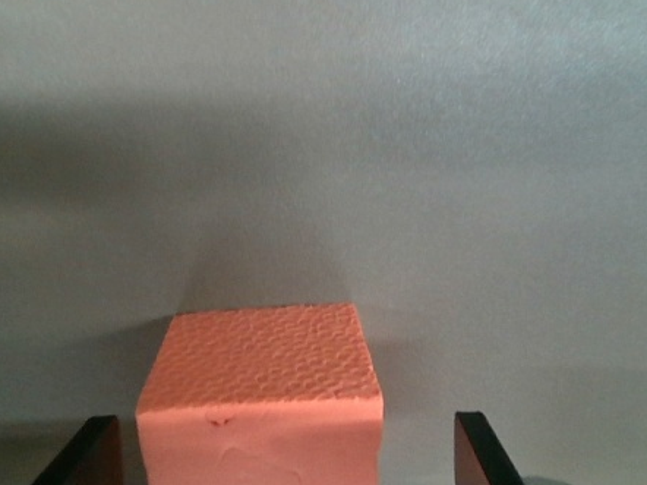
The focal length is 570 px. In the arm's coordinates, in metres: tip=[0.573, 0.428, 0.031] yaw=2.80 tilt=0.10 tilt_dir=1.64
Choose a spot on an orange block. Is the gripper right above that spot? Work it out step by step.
Orange block: pixel (261, 406)
Going straight down, the gripper lands at: (288, 424)
Gap right in the picture ~ -0.005 m
Gap up in the picture ~ 0.023 m
Picture right, in the arm's axes = (cos(yaw), sin(yaw)) = (cos(2.80), sin(2.80)) = (-0.942, 0.335)
Picture up, in the arm's axes = (-sin(yaw), cos(yaw)) = (-0.335, -0.942)
Move = gap right * picture right + gap up * picture up = -0.005 * (-0.942, 0.335) + 0.023 * (-0.335, -0.942) = (-0.003, -0.023) m
Target = tip + move = (0.573, 0.428) + (-0.003, -0.023) = (0.570, 0.405) m
Distance to move = sqrt((-0.003)**2 + (-0.023)**2) = 0.023 m
Lined up (within 0.02 m)? 0.023 >= 0.02, so no
